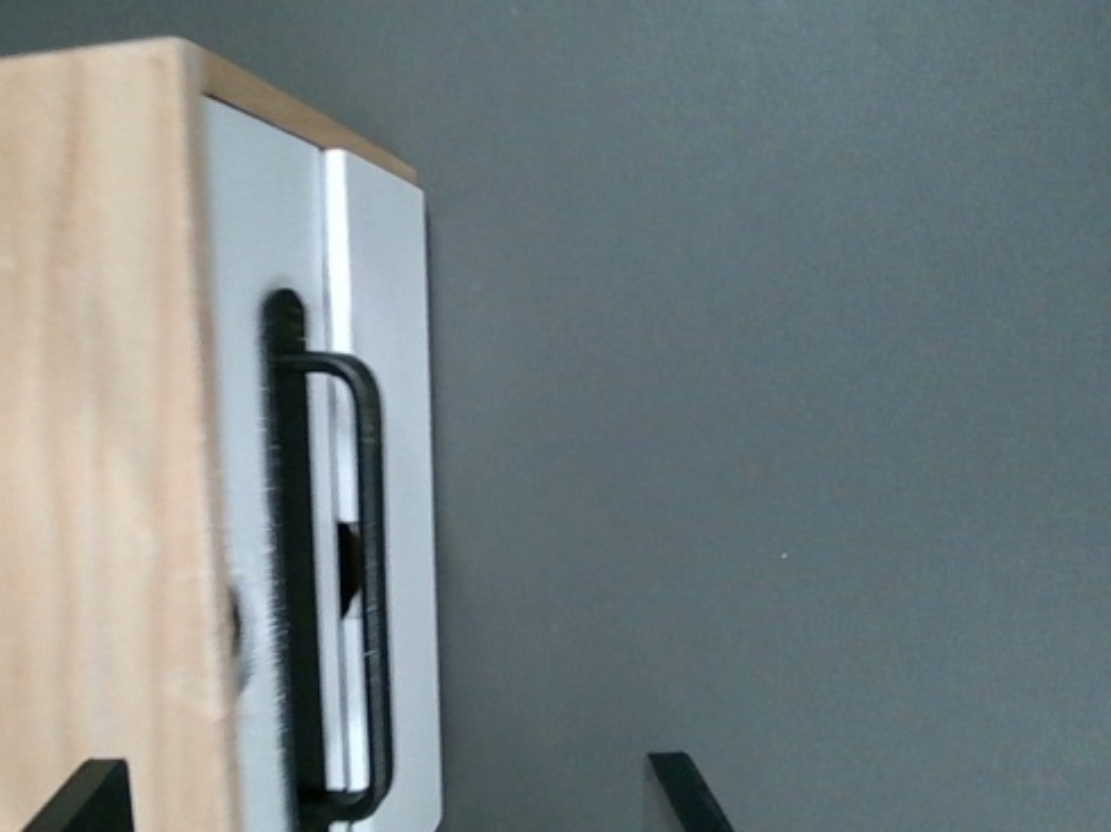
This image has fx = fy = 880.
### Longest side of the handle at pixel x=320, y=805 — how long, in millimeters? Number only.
168

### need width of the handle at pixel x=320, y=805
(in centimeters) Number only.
3.7

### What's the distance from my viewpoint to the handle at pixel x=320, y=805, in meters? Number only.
0.317

